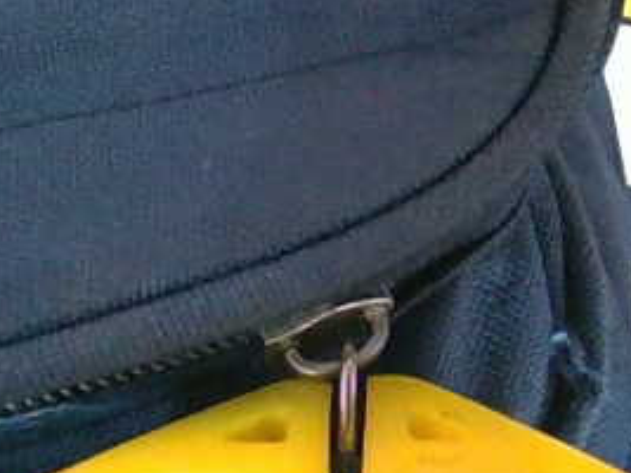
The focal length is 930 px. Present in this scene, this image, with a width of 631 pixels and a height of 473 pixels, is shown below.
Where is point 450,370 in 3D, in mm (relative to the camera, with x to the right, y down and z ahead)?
(15, 14, 102)

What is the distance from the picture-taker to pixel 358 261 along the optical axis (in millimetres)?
85

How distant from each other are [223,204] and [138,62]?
0.020 m

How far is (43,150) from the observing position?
94 mm

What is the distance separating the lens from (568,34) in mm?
96

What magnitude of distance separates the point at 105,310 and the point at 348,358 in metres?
0.022

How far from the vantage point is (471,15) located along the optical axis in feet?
0.324

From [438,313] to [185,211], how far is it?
0.104ft

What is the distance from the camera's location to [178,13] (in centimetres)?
9.8

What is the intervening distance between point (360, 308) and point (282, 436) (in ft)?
0.046

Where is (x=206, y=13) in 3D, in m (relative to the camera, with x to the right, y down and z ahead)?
(-0.012, -0.024, 0.098)

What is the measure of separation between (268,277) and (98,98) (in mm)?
29

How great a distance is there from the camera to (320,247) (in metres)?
0.085

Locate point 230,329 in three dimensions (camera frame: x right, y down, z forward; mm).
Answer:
(-7, 8, 83)

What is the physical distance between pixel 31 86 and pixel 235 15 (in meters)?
0.023

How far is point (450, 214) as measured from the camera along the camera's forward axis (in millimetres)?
87

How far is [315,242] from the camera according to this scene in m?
0.085

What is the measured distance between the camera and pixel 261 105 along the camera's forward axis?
95 mm
